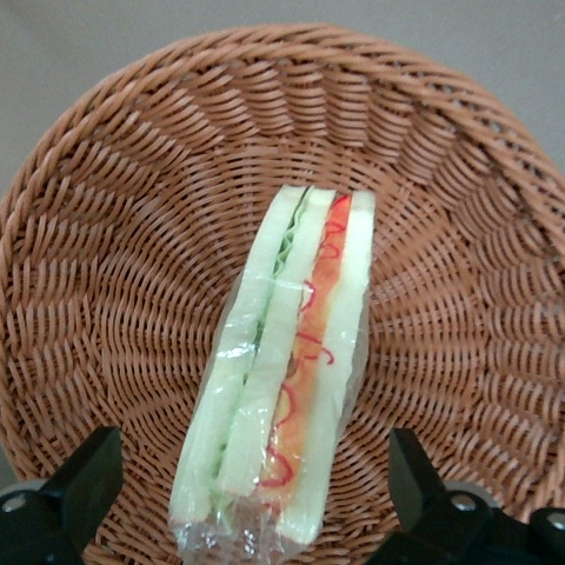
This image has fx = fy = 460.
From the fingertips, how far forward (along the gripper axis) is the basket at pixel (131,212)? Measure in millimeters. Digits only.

101

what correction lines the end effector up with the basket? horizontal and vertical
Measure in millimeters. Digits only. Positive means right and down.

-76, -79

